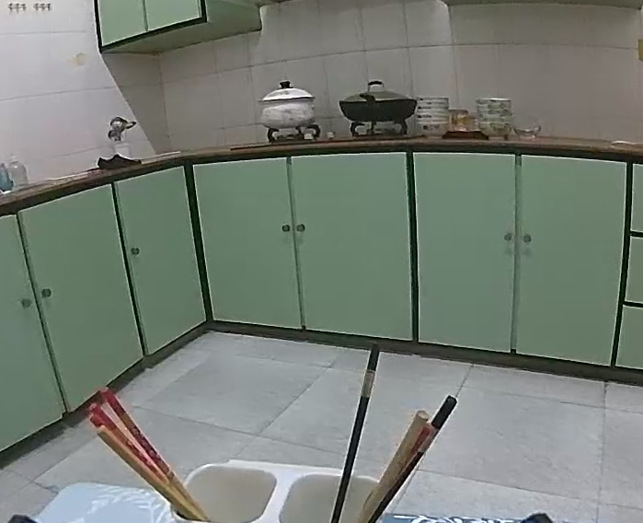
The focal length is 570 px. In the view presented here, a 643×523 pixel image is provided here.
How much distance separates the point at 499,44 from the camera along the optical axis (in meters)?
2.124

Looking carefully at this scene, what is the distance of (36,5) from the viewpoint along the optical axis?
2.108m

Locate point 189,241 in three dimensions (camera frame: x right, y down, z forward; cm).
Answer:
(-54.6, -9.1, 232.5)

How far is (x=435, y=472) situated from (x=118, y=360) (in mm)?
1193

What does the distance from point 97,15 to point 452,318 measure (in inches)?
84.14

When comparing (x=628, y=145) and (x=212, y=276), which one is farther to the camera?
(x=212, y=276)

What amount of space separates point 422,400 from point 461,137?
88.7 cm

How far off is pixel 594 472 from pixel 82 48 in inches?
103.73

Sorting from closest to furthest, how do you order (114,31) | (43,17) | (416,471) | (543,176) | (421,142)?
(416,471) < (543,176) < (421,142) < (43,17) < (114,31)

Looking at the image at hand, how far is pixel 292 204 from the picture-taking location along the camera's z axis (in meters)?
2.124

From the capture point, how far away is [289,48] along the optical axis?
8.305 feet

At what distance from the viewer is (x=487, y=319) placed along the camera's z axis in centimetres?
190.4

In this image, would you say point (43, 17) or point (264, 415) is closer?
point (264, 415)

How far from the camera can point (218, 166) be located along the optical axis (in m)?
2.222

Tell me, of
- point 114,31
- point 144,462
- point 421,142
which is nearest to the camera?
point 144,462

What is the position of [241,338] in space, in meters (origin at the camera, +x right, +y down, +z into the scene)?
(-0.337, 0.321, 2.351)

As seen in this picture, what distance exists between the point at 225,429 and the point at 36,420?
0.619 m

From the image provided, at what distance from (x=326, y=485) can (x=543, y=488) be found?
3.588ft

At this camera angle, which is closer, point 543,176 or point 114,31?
point 543,176

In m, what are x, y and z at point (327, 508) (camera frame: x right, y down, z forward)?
(0.006, 0.183, 0.392)

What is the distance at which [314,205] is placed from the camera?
208.5cm

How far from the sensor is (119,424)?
33.8cm

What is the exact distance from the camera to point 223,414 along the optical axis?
1728 millimetres
